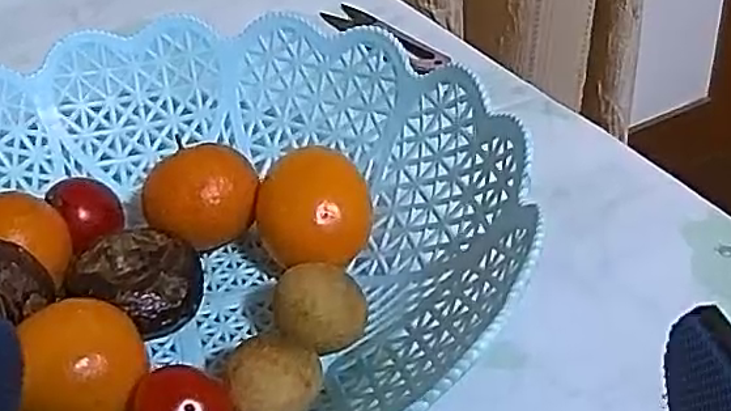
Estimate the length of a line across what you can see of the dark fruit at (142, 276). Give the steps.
Physical size ≈ 3.6 cm
Edges: (90, 246), (197, 308)
Size in the image = √((197 − 90)² + (308 − 246)²) = 124 px
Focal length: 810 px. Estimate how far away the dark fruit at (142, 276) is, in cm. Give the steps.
Depth = focal length × physical size / size in the image = 810 × 3.6 / 124 = 23.5 cm
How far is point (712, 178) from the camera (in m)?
1.546
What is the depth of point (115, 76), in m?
0.307
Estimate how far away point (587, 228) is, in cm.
27.7
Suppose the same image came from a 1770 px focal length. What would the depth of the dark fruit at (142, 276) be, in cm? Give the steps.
Depth = focal length × physical size / size in the image = 1770 × 3.6 / 124 = 51.4 cm
